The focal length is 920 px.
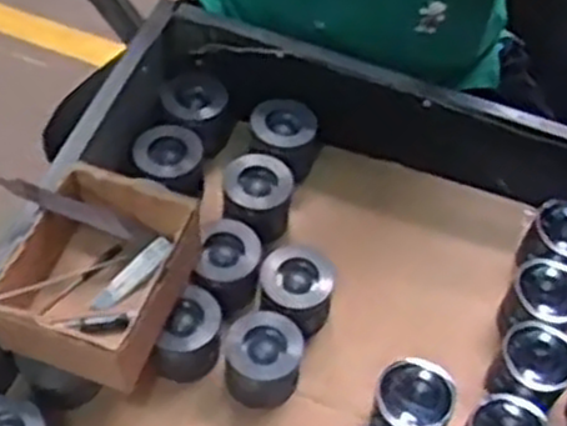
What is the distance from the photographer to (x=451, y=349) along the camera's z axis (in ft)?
3.554

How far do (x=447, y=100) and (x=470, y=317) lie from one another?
0.863 ft

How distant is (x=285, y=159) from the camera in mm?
1143

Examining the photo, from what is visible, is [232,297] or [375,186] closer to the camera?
[232,297]

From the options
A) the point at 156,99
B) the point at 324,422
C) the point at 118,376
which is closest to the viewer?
the point at 118,376

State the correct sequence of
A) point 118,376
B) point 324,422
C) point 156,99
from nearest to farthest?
point 118,376 < point 324,422 < point 156,99

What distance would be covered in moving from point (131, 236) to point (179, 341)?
0.125 meters

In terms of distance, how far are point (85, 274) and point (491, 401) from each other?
44.8cm

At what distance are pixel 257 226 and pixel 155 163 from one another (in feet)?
0.479

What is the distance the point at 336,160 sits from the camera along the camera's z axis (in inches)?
47.44

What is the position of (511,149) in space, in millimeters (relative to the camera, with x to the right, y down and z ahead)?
(276, -77, 1113)

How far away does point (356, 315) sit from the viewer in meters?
1.087

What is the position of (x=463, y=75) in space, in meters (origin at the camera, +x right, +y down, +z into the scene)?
(0.244, -0.184, 1.253)

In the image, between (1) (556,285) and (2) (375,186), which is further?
(2) (375,186)

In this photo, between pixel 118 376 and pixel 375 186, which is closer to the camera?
pixel 118 376

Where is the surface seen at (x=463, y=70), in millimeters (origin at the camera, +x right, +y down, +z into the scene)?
(242, -189, 1241)

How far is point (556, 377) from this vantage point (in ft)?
3.258

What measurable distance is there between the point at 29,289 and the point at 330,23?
1.695 ft

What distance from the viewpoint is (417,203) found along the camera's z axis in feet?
3.889

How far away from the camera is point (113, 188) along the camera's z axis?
99.3 centimetres

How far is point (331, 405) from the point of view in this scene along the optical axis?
3.356 feet

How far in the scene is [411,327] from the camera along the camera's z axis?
1.101 meters

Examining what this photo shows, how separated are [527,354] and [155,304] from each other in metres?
0.405
